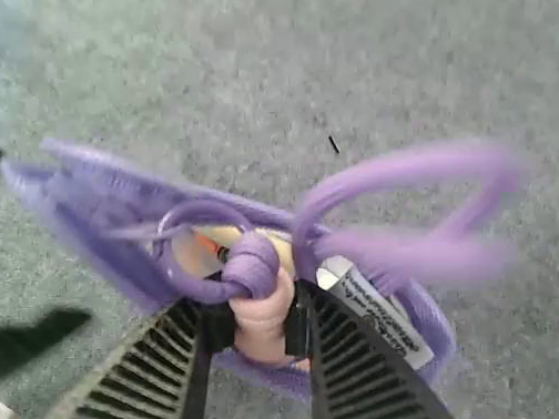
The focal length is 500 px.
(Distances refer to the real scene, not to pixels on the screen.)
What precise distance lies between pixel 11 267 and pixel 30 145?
0.289ft

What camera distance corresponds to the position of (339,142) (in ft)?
1.205

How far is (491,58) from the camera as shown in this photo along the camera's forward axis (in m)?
0.391

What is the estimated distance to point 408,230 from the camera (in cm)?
34.6

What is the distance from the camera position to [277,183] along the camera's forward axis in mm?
357

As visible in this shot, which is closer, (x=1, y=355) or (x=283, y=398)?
(x=1, y=355)

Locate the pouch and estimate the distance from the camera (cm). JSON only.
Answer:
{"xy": [109, 237], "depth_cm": 12.1}

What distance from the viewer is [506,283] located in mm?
335

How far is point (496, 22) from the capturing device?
402 millimetres

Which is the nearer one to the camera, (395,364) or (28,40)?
(395,364)

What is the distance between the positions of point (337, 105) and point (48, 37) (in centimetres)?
22.8

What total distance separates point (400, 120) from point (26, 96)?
278mm

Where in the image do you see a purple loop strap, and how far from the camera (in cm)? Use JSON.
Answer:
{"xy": [408, 211], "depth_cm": 35.1}

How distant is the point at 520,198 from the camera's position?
35.5 centimetres

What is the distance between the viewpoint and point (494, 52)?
0.393 meters

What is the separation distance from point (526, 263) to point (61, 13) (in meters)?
0.394

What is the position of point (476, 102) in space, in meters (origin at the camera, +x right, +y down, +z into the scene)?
(0.151, -0.082, 0.379)

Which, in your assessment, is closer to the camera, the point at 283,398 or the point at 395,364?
the point at 395,364

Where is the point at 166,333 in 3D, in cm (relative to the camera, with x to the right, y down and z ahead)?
(-2.4, 2.6, 10.8)
